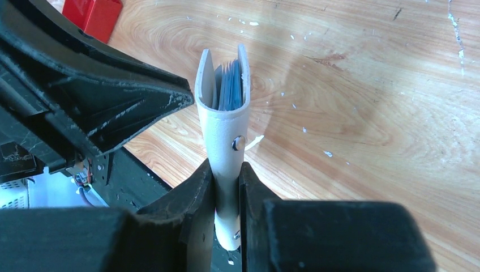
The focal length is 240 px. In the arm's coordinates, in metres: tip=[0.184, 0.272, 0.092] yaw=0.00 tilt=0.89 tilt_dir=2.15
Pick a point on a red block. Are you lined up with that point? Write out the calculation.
Red block: pixel (94, 14)
Spot straight below the gripper: (281, 142)
Offset right in the image ≈ -0.235 m
Offset up in the image ≈ 0.141 m
Image right, in the arm's axes = (cos(yaw), sin(yaw)) = (cos(0.00), sin(0.00)) = (1.000, 0.000)
Image up, in the arm's axes = (-sin(yaw), cos(yaw)) = (0.000, 1.000)
Move = offset right · image right + offset up · image up = -0.235 · (1.000, 0.000) + 0.141 · (0.000, 1.000) = (-0.235, 0.141) m
Goal = tip + move = (0.184, 0.272) + (-0.235, 0.141) = (-0.051, 0.413) m
Distance to move = √((-0.235)² + 0.141²) = 0.274 m
Lined up (within 0.02 m)? 0.274 ≥ 0.02, so no
